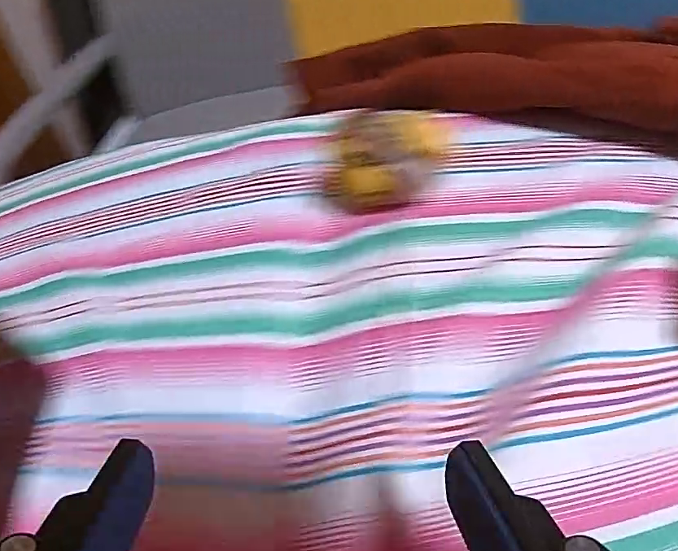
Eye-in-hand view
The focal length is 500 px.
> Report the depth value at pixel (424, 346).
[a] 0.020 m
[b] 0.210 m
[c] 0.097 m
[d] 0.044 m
b
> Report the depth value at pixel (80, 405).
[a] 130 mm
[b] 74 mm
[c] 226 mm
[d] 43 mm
c
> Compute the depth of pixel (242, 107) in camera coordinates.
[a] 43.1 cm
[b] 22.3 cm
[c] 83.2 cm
c
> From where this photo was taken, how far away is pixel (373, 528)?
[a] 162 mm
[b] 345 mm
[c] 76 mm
a
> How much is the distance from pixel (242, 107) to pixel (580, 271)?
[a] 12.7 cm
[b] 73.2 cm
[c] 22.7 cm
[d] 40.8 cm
b
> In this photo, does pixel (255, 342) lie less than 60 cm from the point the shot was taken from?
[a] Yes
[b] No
a
